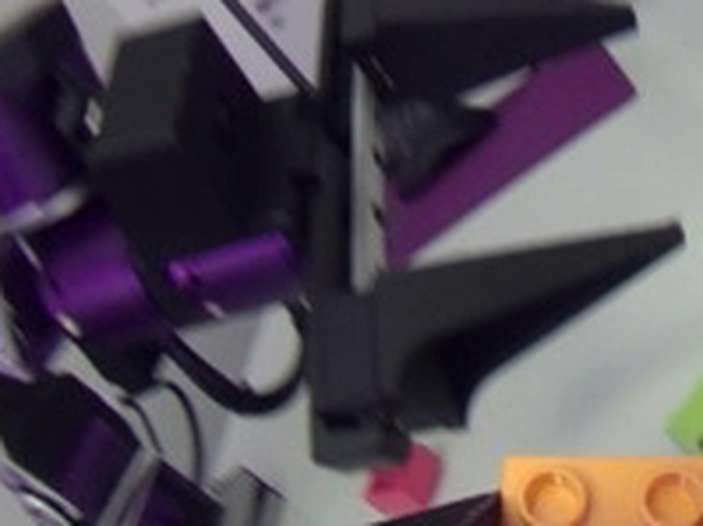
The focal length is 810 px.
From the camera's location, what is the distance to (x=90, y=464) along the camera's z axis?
1.429 feet

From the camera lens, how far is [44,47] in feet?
0.735

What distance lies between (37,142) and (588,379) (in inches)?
10.88

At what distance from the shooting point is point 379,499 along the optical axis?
40.6cm

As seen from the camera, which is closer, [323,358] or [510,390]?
[323,358]

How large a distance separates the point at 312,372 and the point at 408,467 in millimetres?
212

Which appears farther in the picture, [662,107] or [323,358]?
[662,107]

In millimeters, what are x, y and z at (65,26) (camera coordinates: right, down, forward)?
(-95, -72, 236)

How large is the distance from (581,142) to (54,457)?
1.449ft

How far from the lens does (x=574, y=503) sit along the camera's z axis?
0.330 feet

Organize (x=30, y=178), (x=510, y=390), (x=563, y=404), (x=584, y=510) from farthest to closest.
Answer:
(x=510, y=390) > (x=563, y=404) > (x=30, y=178) > (x=584, y=510)

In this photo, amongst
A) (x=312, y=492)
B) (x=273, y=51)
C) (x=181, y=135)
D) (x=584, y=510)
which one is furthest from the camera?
(x=273, y=51)

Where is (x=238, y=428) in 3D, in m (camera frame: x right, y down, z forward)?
(-0.106, 0.144, 0.712)

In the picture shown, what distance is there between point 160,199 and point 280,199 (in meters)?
0.033

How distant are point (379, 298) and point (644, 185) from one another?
33.9 centimetres

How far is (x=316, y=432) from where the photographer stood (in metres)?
0.202

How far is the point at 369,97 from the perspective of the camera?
25.3 centimetres

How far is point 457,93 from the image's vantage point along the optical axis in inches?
10.13

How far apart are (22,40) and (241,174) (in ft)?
0.271

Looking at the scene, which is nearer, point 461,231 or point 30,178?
point 30,178

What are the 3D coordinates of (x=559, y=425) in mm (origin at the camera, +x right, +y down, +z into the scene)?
(98, 78, 369)

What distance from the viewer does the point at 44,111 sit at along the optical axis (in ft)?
0.757

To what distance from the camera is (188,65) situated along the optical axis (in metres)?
0.192
